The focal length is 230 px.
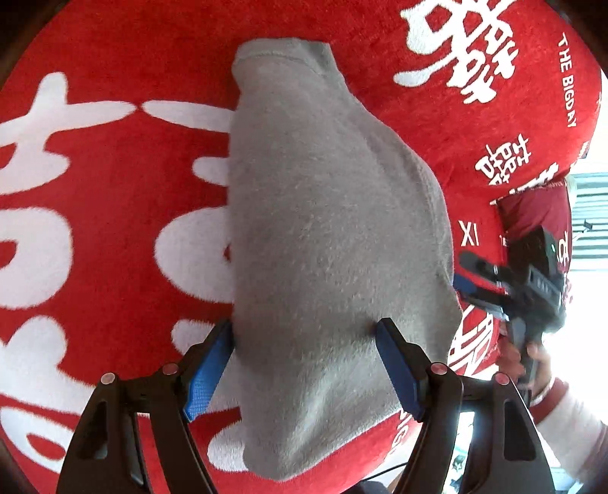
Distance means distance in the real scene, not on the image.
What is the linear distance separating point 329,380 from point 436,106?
27.9 centimetres

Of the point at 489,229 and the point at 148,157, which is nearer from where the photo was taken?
the point at 148,157

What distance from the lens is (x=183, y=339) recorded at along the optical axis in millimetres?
113

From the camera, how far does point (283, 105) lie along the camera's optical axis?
11.9 centimetres

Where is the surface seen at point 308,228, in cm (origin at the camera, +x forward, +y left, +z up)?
(11.7, -0.1, 1.5)

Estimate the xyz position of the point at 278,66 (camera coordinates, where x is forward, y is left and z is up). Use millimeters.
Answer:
(121, 20, 133)

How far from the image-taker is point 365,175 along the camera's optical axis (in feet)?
0.448

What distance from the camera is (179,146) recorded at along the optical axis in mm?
120

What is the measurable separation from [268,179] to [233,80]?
0.348 ft

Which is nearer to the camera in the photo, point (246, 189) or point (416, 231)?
point (246, 189)

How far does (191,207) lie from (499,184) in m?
0.616

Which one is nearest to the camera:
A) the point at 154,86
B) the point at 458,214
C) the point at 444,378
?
the point at 444,378

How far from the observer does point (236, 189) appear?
4.75 inches

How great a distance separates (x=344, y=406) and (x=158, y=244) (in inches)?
5.61

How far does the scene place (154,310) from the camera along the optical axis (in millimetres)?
106

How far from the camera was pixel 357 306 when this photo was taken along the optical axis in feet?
0.405

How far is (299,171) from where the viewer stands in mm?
118

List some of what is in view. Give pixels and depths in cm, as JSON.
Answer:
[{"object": "folded grey garment", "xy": [327, 228], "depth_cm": 12.0}, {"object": "red cloth", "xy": [114, 236], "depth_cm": 9.5}]
